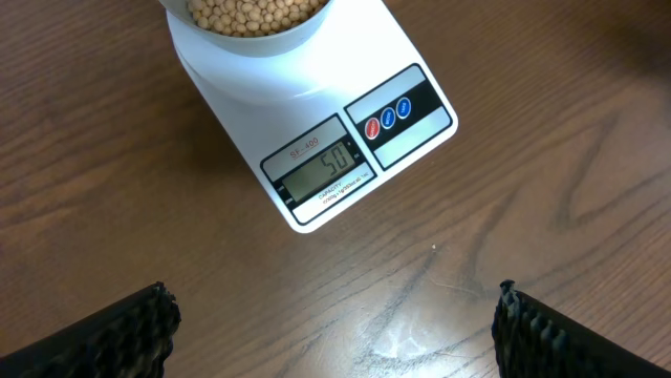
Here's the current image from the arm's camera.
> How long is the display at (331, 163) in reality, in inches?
It's 2.0 inches long.
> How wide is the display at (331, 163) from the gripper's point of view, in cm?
Best guess: 2.0 centimetres.
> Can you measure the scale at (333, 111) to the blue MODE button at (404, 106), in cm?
I'd say 5.3 centimetres.
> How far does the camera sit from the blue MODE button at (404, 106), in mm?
255 millimetres.
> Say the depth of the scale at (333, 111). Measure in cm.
Roughly 24.8 centimetres from the viewpoint.
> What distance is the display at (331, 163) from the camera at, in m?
The display at (331, 163) sits about 0.248 metres away.
